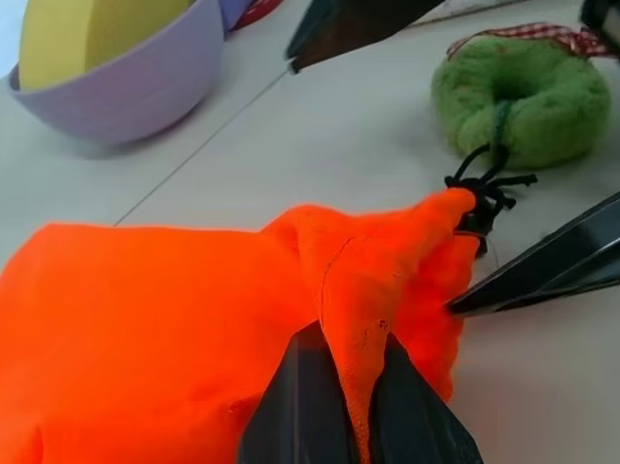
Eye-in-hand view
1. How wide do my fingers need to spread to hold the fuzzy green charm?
6.7 cm
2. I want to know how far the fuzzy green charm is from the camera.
17.7 cm
